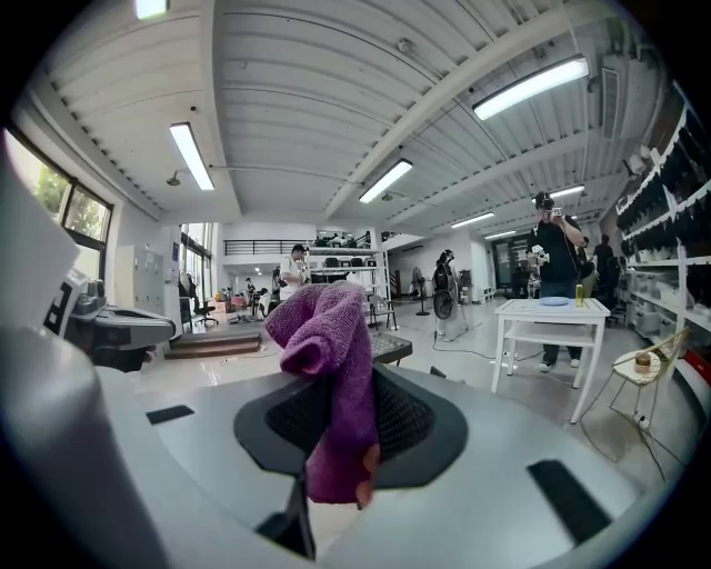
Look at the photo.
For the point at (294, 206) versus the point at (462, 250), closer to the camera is the point at (294, 206).
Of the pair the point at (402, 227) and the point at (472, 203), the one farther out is the point at (402, 227).
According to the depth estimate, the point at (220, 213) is 2.9 metres from the camera.
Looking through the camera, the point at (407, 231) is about 5.0 metres away.
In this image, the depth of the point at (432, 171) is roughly 2.5 metres.
